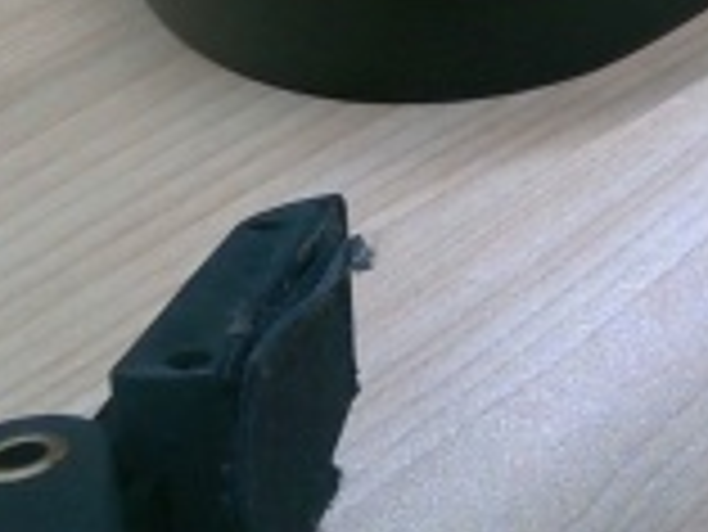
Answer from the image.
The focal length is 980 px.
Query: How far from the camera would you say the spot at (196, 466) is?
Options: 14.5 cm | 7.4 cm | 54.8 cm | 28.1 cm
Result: 7.4 cm
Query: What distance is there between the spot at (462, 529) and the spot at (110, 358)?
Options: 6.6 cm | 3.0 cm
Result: 6.6 cm
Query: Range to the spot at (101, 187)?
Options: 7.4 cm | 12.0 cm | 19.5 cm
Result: 19.5 cm
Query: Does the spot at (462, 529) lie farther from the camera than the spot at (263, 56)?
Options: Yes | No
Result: No
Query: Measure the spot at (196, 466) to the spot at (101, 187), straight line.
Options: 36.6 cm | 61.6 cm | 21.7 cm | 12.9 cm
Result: 12.9 cm
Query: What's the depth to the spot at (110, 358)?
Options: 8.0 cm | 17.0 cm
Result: 17.0 cm
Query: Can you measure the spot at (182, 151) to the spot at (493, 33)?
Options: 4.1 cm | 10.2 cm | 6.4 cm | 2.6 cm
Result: 6.4 cm
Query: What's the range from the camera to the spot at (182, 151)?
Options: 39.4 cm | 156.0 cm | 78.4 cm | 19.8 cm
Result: 19.8 cm
